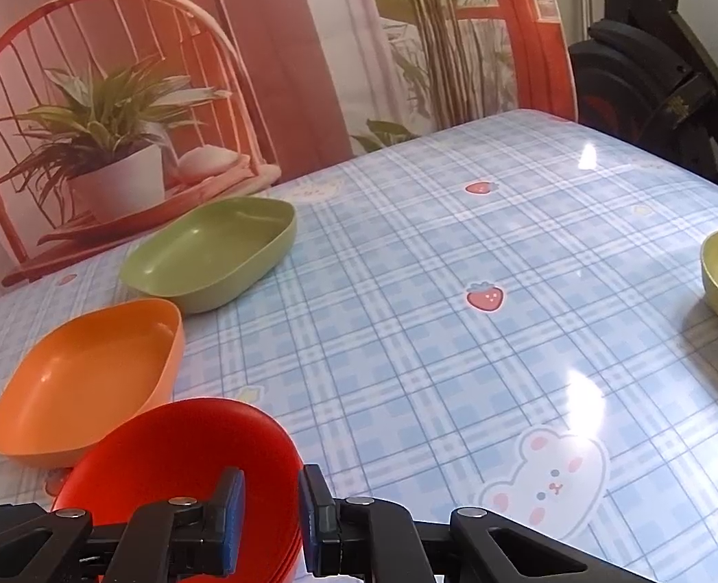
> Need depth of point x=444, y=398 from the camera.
26.8 centimetres
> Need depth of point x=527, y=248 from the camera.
36.3 centimetres
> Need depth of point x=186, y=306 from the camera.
36.6 centimetres
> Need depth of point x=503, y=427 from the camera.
24.5 centimetres
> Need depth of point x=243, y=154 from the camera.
70.8 centimetres
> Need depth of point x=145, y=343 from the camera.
34.9 centimetres
